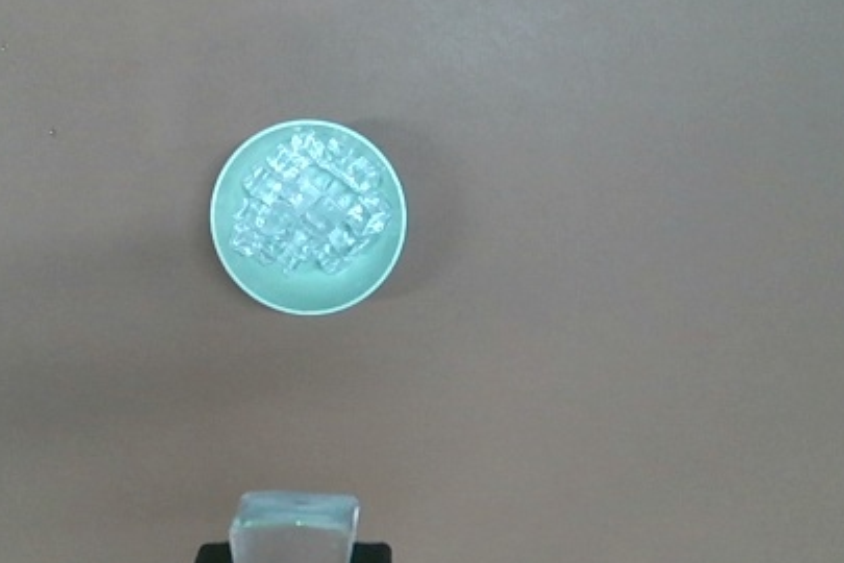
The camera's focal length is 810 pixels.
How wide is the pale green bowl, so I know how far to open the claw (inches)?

5

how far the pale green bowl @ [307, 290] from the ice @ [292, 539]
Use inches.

17

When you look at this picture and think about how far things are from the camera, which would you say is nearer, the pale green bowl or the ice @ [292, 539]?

ice

